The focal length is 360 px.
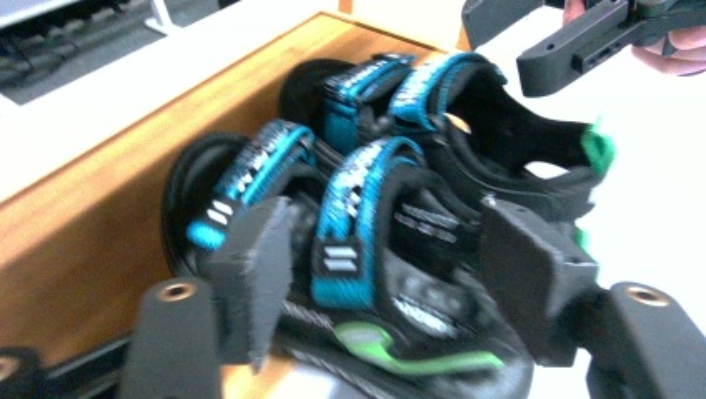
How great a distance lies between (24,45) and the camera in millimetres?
1678

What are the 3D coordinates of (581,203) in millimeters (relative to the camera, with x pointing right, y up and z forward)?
(94, -2, 148)

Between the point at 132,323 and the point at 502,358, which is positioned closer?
the point at 502,358

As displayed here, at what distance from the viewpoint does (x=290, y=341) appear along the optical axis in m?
0.155

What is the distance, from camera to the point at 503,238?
8.8 cm

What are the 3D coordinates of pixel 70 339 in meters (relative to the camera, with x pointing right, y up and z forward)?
(-0.139, -0.069, 0.177)

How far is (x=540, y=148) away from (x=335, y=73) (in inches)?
4.46

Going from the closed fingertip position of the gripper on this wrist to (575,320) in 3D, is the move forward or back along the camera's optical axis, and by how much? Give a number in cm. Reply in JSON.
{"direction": "back", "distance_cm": 4.5}

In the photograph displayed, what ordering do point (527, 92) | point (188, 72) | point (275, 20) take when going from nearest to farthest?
point (527, 92)
point (188, 72)
point (275, 20)

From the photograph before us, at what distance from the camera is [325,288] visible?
4.95 inches

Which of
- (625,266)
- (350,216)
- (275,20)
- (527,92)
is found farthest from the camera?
(275,20)

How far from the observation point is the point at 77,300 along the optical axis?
18.9 centimetres

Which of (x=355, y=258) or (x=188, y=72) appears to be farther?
(x=188, y=72)

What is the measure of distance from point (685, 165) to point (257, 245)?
32.3 cm

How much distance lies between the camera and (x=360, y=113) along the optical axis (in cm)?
17.5

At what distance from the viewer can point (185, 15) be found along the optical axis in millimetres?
1897

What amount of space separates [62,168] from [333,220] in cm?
23.4

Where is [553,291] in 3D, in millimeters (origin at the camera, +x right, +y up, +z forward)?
(38, -17, 67)

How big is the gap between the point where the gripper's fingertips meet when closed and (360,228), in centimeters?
1.2

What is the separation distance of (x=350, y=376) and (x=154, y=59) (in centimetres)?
33.3

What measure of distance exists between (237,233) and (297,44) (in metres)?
0.323

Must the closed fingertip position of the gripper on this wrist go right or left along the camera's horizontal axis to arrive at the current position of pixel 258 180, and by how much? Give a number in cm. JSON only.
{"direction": "left", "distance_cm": 4.5}

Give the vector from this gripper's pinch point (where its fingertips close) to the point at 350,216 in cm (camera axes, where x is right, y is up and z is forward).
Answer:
(-1.0, 0.2, 0.7)

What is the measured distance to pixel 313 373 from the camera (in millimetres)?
171

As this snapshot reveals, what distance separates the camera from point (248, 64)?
0.332 metres

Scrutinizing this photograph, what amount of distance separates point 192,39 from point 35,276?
0.261 m

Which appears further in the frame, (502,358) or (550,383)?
(550,383)
